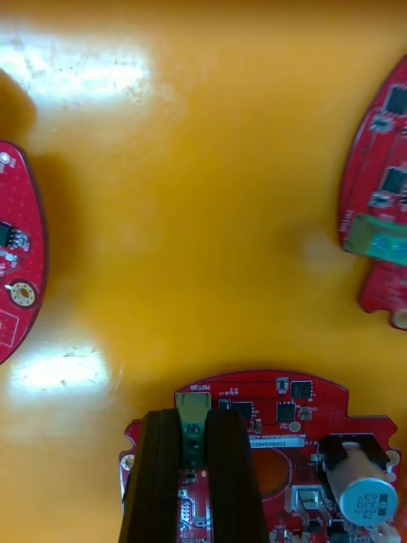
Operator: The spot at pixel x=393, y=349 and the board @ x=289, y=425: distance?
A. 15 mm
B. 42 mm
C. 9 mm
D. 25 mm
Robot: B
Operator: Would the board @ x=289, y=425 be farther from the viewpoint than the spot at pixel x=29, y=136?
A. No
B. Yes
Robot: B
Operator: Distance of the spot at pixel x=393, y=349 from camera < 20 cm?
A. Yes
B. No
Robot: A
